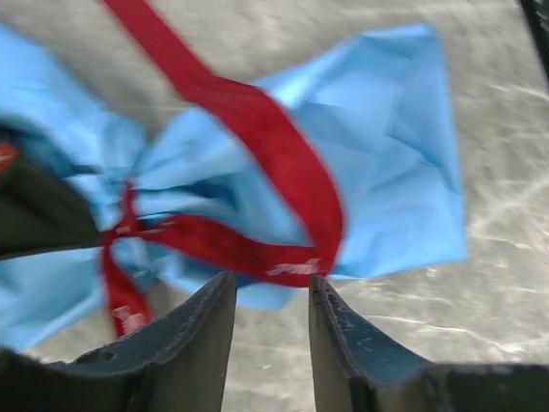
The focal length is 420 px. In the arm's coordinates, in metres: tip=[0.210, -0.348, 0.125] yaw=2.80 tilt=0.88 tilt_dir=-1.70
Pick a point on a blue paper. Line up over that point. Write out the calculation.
Blue paper: at (365, 96)
Where the gripper would land: (309, 264)
Gap right in the image ≈ 0.027 m
Gap up in the image ≈ 0.084 m
Image right, in the arm's axes = (cos(yaw), sin(yaw)) = (cos(2.80), sin(2.80)) = (-0.942, 0.335)
Image up, in the arm's axes = (-sin(yaw), cos(yaw)) = (-0.335, -0.942)
Move = gap right × image right + gap up × image up = 0.027 × (-0.942, 0.335) + 0.084 × (-0.335, -0.942) = (-0.054, -0.070) m
Target = tip + move = (0.210, -0.348) + (-0.054, -0.070) = (0.156, -0.418) m
Distance to move = √((-0.054)² + (-0.070)²) = 0.088 m
Lined up to begin with (within 0.02 m)? 0.088 ≥ 0.02, so no
